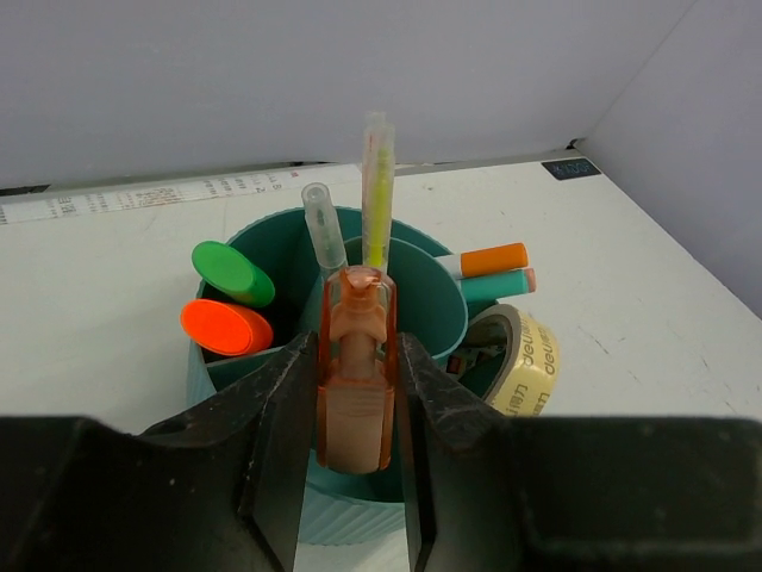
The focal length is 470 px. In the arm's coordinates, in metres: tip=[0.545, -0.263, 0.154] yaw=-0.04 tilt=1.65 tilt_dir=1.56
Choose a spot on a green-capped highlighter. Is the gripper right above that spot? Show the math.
Green-capped highlighter: at (232, 272)
Where the gripper would land: (355, 343)
Gap right in the picture ≈ -0.043 m
Gap up in the picture ≈ 0.029 m
Picture right, in the arm's axes = (cos(yaw), sin(yaw)) = (cos(-0.04), sin(-0.04)) = (0.999, -0.040)
Picture up, in the arm's axes = (-sin(yaw), cos(yaw)) = (0.040, 0.999)
Move = gap right · picture right + gap up · picture up = -0.043 · (0.999, -0.040) + 0.029 · (0.040, 0.999) = (-0.042, 0.031) m
New position = tip + move = (0.545, -0.263) + (-0.042, 0.031) = (0.503, -0.232) m
Distance to move = √((-0.042)² + 0.031²) = 0.052 m
Lined up (within 0.02 m)? 0.052 ≥ 0.02, so no
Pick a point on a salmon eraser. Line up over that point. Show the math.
Salmon eraser: at (354, 387)
Where the gripper would land: (355, 343)
Gap right in the picture ≈ 0.001 m
Gap up in the picture ≈ -0.017 m
Picture right, in the arm's axes = (cos(yaw), sin(yaw)) = (cos(-0.04), sin(-0.04)) = (0.999, -0.040)
Picture up, in the arm's axes = (-sin(yaw), cos(yaw)) = (0.040, 0.999)
Move = gap right · picture right + gap up · picture up = 0.001 · (0.999, -0.040) + (-0.017) · (0.040, 0.999) = (0.000, -0.017) m
New position = tip + move = (0.545, -0.263) + (0.000, -0.017) = (0.545, -0.280) m
Distance to move = √(0.000² + (-0.017)²) = 0.017 m
Lined up already (within 0.02 m)? 0.017 < 0.02, so yes
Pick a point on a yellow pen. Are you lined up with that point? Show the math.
Yellow pen: at (378, 179)
Where the gripper would land: (355, 343)
Gap right in the picture ≈ -0.001 m
Gap up in the picture ≈ 0.056 m
Picture right, in the arm's axes = (cos(yaw), sin(yaw)) = (cos(-0.04), sin(-0.04)) = (0.999, -0.040)
Picture up, in the arm's axes = (-sin(yaw), cos(yaw)) = (0.040, 0.999)
Move = gap right · picture right + gap up · picture up = -0.001 · (0.999, -0.040) + 0.056 · (0.040, 0.999) = (0.001, 0.056) m
New position = tip + move = (0.545, -0.263) + (0.001, 0.056) = (0.546, -0.207) m
Distance to move = √(0.001² + 0.056²) = 0.056 m
Lined up (within 0.02 m)? 0.056 ≥ 0.02, so no
